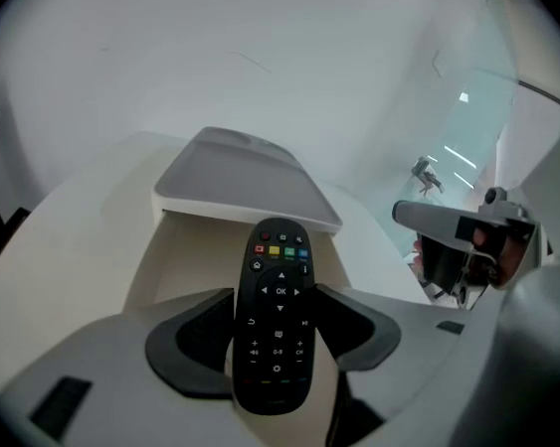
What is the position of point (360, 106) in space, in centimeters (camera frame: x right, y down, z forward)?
(25.8, -36.2, 36.5)

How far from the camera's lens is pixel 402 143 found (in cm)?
46.7

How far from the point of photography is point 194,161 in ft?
0.479

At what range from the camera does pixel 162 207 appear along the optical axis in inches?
4.02

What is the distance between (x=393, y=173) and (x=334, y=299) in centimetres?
71.9

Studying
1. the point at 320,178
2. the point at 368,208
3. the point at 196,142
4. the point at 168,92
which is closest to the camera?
the point at 196,142

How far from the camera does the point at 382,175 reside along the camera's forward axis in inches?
22.23

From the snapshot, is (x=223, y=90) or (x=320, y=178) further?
(x=320, y=178)

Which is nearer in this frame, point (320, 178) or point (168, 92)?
point (168, 92)

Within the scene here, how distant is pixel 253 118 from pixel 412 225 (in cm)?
42.8

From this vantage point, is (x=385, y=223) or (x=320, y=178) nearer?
(x=320, y=178)

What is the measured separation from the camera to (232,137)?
0.251m

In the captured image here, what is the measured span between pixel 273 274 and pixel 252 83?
44.1 cm

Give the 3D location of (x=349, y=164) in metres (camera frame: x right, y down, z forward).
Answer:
(0.262, -0.219, 0.512)

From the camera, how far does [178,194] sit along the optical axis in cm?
10.4

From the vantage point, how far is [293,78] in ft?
0.973

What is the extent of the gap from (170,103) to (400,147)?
813 millimetres

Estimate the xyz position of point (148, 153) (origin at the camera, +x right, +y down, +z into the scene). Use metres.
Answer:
(-0.314, -0.166, 0.265)

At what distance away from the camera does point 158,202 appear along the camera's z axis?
3.89 inches

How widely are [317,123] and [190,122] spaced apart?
372 millimetres

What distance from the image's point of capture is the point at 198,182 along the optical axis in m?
0.124

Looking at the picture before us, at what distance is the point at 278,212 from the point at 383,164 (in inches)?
24.54

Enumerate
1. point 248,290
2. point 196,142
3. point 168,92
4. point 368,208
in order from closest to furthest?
point 248,290, point 196,142, point 168,92, point 368,208
